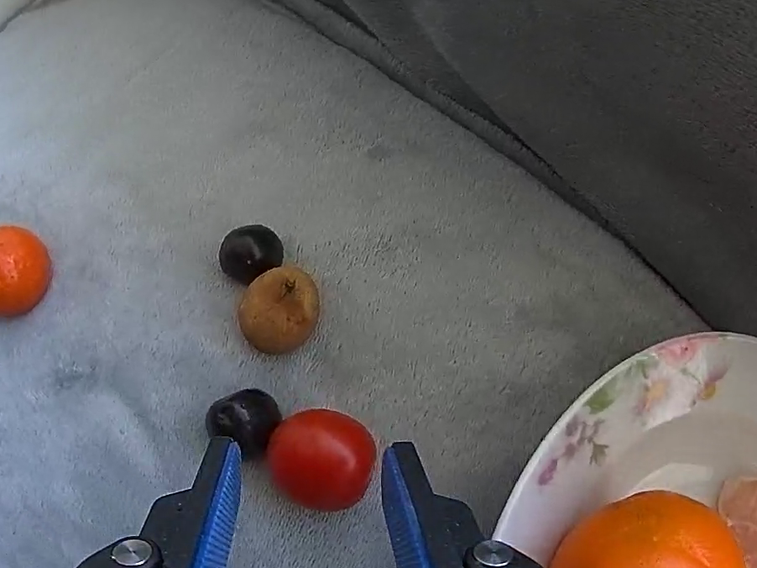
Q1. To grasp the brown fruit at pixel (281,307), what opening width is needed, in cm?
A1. 2.6 centimetres

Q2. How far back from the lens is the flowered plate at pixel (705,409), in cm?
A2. 13.6 centimetres

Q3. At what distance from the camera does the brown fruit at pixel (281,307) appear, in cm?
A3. 16.6 centimetres

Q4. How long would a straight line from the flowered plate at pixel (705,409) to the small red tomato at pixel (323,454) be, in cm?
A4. 13.1 centimetres

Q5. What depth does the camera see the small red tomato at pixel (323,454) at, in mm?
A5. 144 millimetres

